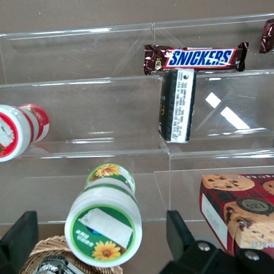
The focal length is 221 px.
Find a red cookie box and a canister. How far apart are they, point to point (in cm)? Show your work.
Red cookie box: pixel (251, 214), depth: about 15.4 cm
Canister: pixel (104, 223), depth: about 14.8 cm
Gap across the image: about 10.4 cm
Depth gap = 15.4 - 14.8 = 0.6 cm
Straight-line distance = sqrt(gap across the image^2 + depth gap^2) = sqrt(10.4^2 + 0.6^2) = 10.4 cm
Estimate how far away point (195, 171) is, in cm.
22.7
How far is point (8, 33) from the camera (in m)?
0.35
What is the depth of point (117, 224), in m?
0.15
